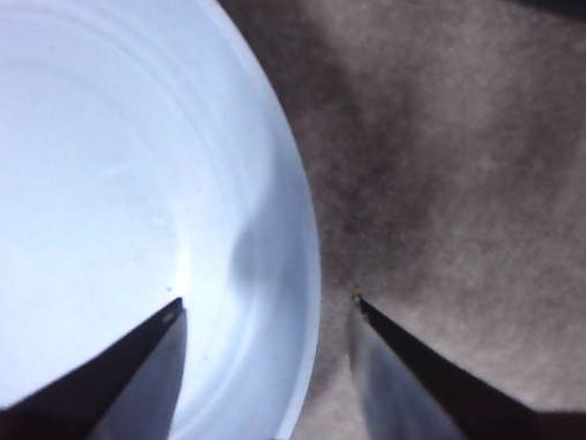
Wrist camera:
Operator: find the forward offset of the blue plate near 65,167 from the fingertips along the tool axis
I need it in centimetres. Number only.
Robot: 3.4
Operator: If the end effector should aim straight at the blue plate near 65,167, what in-plane move is needed? I need it in centimetres.
Robot: 6.0 to the left / 2.9 up
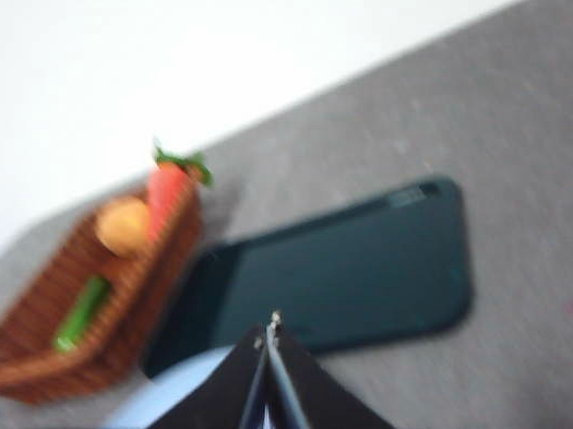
Operator: find the forward offset of the dark flat tray near 346,270 from the fingertips along the tool axis
I need it in centimetres. Number only.
Robot: 22.9
